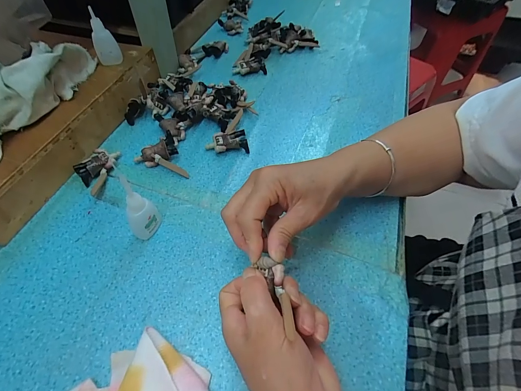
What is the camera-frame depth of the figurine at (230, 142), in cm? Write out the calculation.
Opposite edges: (205, 147), (249, 148)
True span parallel to the image plane ~ 6.2 cm
Span in the image = sqrt((249 - 205)**2 + (148 - 147)**2) = 44 px
Focal length ~ 280 px
Distance from the camera = focal length * true span / span in the image = 280 * 6.2 / 44 = 39.5 cm
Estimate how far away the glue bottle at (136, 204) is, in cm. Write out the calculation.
Opposite edges: (124, 175), (140, 239)
True span parallel to the image plane ~ 6.7 cm
Span in the image = sqrt((140 - 124)**2 + (239 - 175)**2) = 66 px
Distance from the camera = focal length * true span / span in the image = 280 * 6.7 / 66 = 28.4 cm
